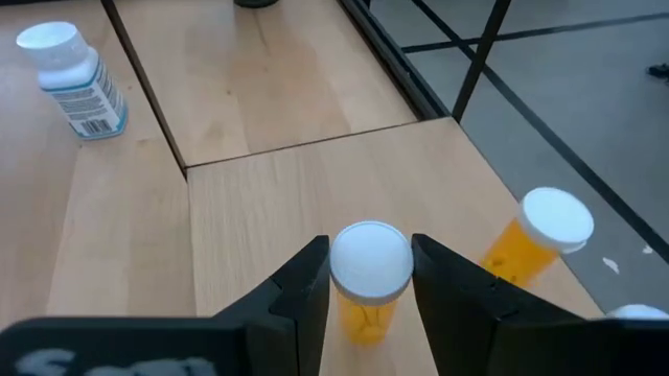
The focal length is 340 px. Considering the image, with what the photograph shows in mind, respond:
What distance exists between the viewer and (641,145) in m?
1.517

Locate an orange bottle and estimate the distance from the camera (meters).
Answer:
[365, 277], 0.096 meters

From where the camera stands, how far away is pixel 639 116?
164.7cm

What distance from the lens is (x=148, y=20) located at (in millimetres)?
429

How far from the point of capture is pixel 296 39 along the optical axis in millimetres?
409

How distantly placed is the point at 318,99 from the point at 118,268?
22.3 centimetres

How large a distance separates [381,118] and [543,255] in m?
0.215

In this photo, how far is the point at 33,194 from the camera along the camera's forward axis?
259 mm

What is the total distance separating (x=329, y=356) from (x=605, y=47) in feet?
8.775

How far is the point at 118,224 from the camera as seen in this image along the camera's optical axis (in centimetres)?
24.6

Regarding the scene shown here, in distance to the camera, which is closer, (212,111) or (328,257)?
(328,257)

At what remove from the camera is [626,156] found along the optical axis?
147.6cm

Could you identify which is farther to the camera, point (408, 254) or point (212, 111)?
point (212, 111)

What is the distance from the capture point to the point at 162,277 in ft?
0.728

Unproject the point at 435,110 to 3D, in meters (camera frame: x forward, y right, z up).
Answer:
(0.305, 0.089, 0.073)

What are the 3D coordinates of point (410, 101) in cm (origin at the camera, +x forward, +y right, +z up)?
(33.2, 7.2, 8.7)

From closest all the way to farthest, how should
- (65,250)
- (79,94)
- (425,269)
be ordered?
(425,269)
(65,250)
(79,94)

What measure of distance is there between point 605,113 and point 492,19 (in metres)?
1.930
